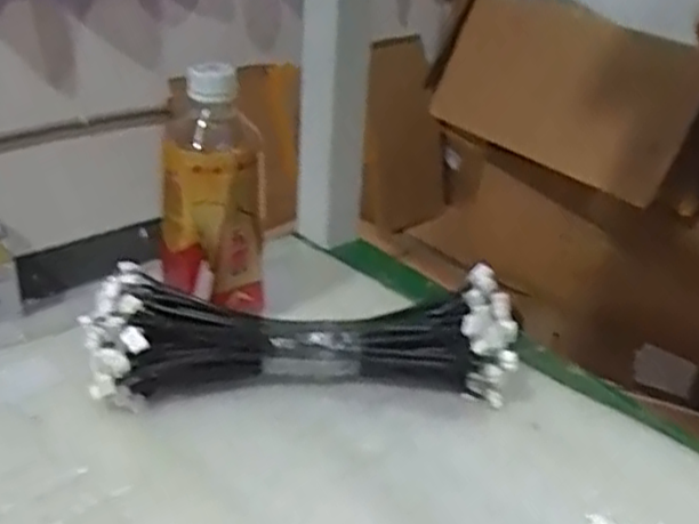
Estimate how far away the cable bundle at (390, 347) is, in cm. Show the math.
Edges: (86, 333), (520, 333)
Physical size ≈ 28.2 cm
Size in the image = 520 - 86 = 434 px
Focal length ≈ 840 px
Distance = focal length * physical size / size in the image = 840 * 28.2 / 434 = 54.6 cm
